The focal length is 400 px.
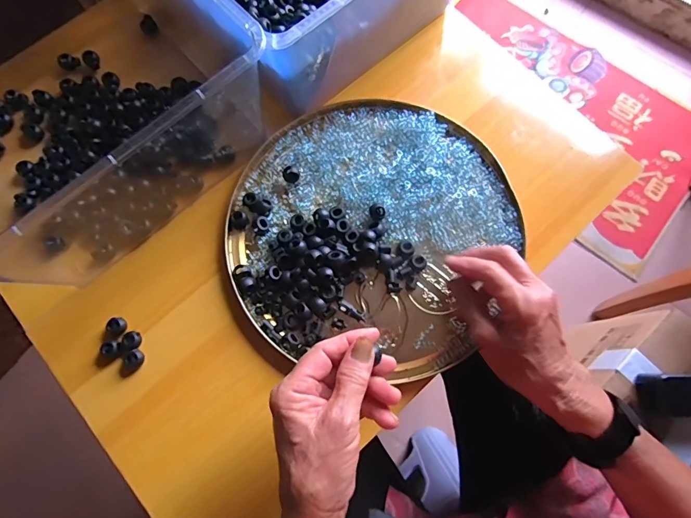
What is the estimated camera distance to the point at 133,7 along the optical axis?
0.483 metres

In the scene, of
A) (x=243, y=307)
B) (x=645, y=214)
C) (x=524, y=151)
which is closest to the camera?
(x=243, y=307)

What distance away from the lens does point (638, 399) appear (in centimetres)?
56.9

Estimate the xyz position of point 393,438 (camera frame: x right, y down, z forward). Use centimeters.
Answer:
(10.2, 38.1, 84.8)

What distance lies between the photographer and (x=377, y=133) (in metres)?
0.436

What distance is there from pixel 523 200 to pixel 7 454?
1.199 meters

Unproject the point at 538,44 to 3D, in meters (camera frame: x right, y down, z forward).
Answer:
(0.527, -0.584, 1.091)

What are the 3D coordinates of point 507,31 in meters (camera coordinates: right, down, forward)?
(0.455, -0.641, 1.127)

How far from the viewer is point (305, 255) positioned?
0.388 m

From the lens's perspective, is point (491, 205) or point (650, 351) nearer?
point (491, 205)

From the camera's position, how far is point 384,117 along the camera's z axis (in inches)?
17.37

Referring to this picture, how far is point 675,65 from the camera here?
3.520ft

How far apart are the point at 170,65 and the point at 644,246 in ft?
3.426

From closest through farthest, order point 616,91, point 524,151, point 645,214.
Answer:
point 524,151, point 645,214, point 616,91

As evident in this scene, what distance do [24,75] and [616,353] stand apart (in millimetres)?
880

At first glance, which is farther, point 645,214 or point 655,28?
point 655,28

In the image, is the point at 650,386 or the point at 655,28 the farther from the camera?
the point at 655,28

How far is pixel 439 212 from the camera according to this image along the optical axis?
414mm

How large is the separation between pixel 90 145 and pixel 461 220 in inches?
15.75

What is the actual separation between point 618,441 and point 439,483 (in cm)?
36.0

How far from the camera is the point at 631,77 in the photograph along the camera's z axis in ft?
3.454

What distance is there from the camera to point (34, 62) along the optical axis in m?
0.461

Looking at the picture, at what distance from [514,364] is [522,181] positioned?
219 mm
